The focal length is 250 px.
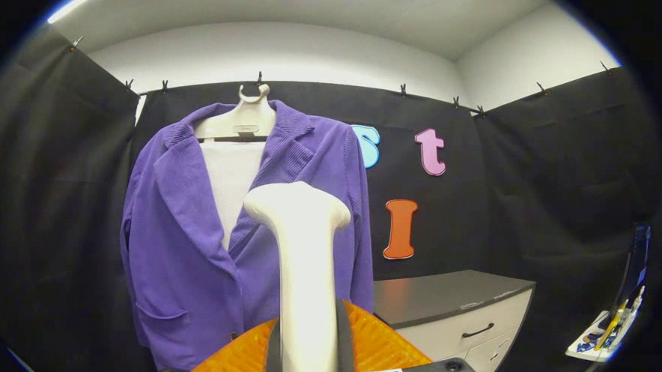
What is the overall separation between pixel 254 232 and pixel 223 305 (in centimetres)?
13.9

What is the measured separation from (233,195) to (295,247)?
27.6 cm

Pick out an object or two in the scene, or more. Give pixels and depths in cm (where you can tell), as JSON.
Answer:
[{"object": "white inner garment", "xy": [231, 183], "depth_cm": 38.2}, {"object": "purple jacket", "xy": [186, 235], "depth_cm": 32.2}, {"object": "cream garment steamer", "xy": [302, 264], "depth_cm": 12.8}, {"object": "pale hanger", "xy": [247, 119]}]

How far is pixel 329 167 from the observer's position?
1.365 ft

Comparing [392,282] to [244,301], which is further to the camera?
[392,282]

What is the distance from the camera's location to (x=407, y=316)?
40.5 centimetres

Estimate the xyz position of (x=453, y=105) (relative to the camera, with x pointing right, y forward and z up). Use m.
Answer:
(0.834, 1.444, 0.648)

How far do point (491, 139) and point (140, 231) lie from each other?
71.54 inches

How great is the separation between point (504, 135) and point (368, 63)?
1.281m

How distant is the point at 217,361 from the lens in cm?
6.6

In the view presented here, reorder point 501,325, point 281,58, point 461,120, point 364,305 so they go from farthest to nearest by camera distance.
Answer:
1. point 281,58
2. point 461,120
3. point 501,325
4. point 364,305

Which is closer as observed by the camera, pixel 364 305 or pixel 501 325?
pixel 364 305

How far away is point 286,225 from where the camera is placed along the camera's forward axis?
150 millimetres

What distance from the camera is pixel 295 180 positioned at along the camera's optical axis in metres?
0.388

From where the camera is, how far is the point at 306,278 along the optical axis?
12.1cm

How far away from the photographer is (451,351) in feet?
1.304

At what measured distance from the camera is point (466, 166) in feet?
4.250

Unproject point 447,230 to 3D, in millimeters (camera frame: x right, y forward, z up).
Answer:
(622, 1176, -254)
